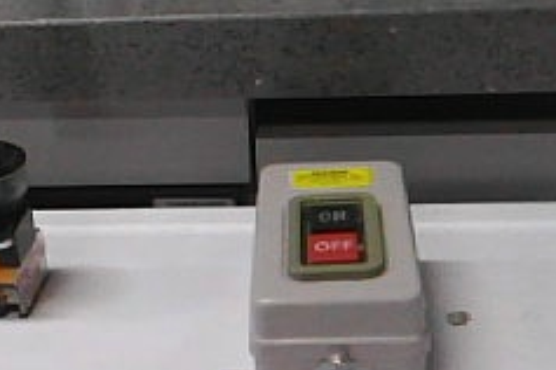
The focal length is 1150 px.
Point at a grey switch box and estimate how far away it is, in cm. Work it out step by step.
Location: (336, 286)
Edges: (252, 289), (421, 289)
Span in the image = 421 - 252 = 169 px
Actual span ≈ 5.5 cm
Depth = focal length * actual span / span in the image = 1150 * 5.5 / 169 = 37.4 cm
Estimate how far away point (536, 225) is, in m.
0.500
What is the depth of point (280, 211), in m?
0.426
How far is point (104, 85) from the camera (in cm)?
50.9
